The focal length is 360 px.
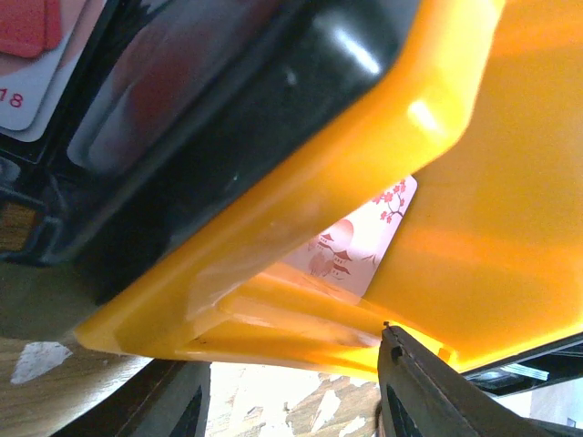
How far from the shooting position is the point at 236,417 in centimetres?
12.2

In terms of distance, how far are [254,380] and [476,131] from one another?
12.4cm

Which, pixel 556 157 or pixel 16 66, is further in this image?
pixel 556 157

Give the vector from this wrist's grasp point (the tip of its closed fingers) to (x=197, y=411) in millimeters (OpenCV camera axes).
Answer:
(-24, 13, -8)

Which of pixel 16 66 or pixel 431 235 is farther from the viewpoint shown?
pixel 431 235

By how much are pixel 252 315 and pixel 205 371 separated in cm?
3.2

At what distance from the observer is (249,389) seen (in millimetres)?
124

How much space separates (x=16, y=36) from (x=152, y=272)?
0.051 meters

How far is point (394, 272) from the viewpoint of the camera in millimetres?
142

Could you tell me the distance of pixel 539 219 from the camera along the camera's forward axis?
0.113 m

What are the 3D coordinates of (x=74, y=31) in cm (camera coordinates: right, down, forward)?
(-4.2, -3.7, 6.9)

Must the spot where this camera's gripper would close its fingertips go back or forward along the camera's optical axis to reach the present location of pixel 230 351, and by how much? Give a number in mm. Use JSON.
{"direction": "back", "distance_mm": 17}

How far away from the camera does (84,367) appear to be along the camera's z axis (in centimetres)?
8.8

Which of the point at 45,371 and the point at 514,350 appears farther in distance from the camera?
the point at 514,350

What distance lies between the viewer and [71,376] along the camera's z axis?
87 mm

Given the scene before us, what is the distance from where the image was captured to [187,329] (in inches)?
2.65

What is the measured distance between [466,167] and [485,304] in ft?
0.168

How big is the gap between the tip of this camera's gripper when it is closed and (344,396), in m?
0.085

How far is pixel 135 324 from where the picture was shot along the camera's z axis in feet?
0.205

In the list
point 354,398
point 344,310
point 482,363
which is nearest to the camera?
point 344,310

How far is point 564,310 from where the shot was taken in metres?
0.104

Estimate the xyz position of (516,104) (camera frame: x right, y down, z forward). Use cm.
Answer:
(8.2, -4.3, 12.8)

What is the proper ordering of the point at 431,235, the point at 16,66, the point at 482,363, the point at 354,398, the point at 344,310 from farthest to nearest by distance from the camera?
1. the point at 354,398
2. the point at 431,235
3. the point at 482,363
4. the point at 344,310
5. the point at 16,66

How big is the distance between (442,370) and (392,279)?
0.249 ft

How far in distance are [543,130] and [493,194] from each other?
0.086ft

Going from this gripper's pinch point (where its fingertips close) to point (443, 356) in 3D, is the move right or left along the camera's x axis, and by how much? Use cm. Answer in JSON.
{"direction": "right", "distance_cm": 4.8}

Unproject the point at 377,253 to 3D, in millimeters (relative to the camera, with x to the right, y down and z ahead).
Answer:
(35, 13, 145)
